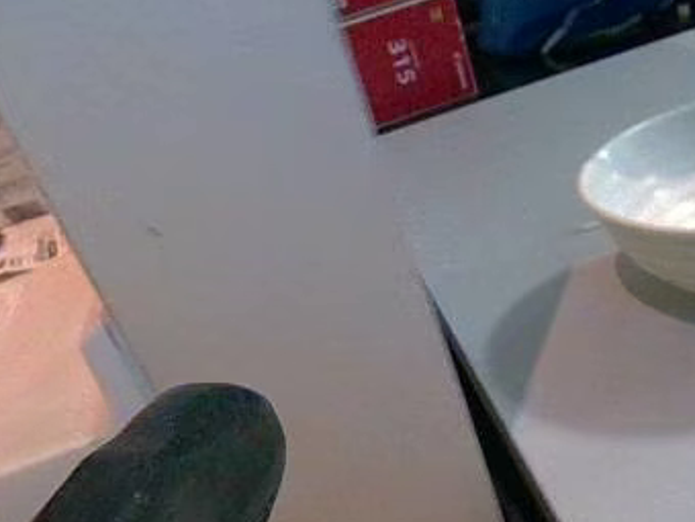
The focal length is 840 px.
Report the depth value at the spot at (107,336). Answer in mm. Estimated at 242 mm.
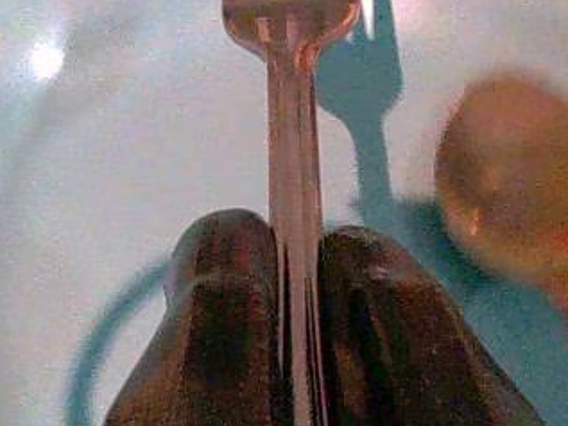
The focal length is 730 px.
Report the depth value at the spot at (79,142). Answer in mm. Estimated at 161 mm.
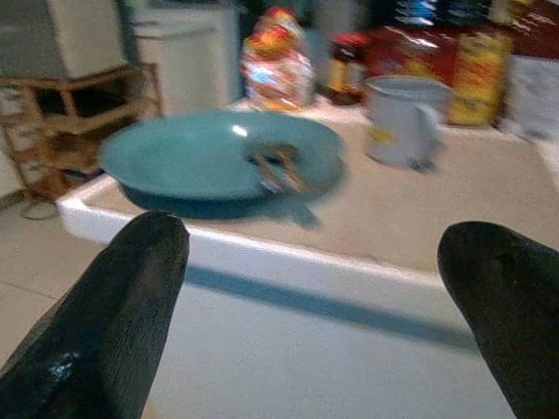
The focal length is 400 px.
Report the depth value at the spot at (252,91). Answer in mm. Estimated at 575 mm.
